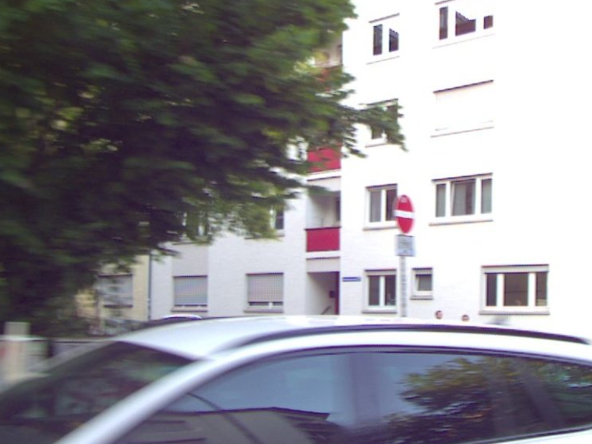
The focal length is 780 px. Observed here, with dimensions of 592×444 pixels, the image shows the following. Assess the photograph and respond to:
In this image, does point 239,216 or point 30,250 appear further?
point 239,216

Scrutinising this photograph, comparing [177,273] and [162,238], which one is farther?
[177,273]

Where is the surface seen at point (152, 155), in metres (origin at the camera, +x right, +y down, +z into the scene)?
(-1.26, -0.55, 7.04)

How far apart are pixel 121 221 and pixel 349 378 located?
18.9 ft

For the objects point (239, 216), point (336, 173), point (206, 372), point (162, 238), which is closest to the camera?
point (206, 372)

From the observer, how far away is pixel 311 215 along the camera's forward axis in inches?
1152

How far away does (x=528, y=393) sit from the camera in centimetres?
332

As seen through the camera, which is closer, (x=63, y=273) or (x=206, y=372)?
(x=206, y=372)

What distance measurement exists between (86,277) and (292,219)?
21.3 meters

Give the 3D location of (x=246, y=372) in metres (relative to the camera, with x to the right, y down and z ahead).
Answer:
(-0.17, 0.51, 2.71)

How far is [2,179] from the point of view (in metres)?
6.93

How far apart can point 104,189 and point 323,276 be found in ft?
74.0

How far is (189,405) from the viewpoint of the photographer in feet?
8.37

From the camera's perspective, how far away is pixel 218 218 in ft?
41.5

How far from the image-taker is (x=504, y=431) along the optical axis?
3053 mm

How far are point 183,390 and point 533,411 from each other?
56.2 inches

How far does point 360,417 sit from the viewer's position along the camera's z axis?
2813mm

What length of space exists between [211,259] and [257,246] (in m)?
2.50

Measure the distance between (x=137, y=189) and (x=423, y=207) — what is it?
18.8 m

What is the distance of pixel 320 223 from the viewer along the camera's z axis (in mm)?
28225

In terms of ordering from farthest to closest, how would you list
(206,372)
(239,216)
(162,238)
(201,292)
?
1. (201,292)
2. (239,216)
3. (162,238)
4. (206,372)

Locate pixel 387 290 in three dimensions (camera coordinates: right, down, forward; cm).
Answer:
(347, 252, 2956)

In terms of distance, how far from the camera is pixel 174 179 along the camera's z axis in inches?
309
